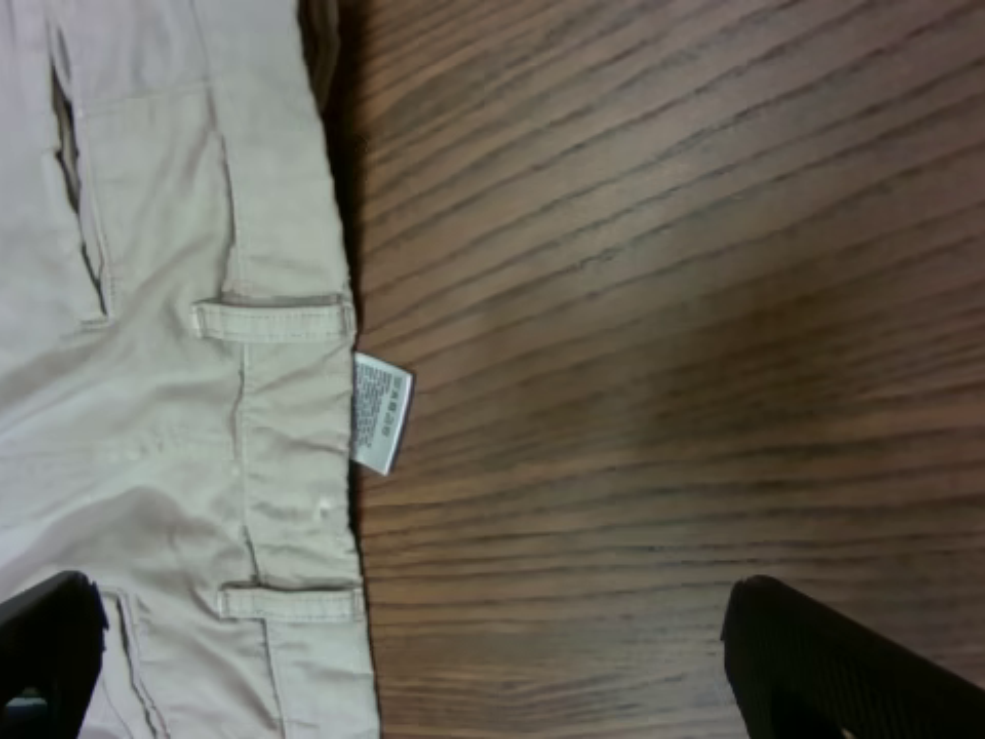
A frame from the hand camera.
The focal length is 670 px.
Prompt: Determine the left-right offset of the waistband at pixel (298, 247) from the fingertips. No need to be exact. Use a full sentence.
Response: Centering the tool tip on the waistband at pixel (298, 247) calls for a sideways translation of 4 cm left.

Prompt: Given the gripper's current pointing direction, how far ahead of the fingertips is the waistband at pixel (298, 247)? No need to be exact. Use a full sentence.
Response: The along-axis distance from the fingertips to the waistband at pixel (298, 247) works out to 14 cm.

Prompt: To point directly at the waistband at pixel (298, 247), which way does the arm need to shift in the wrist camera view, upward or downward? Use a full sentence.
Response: To point right at the waistband at pixel (298, 247), the image-frame shift for the gripper is up.

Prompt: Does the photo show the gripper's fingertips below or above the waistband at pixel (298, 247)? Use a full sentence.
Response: The gripper's fingertips appear below the waistband at pixel (298, 247) in the photo.

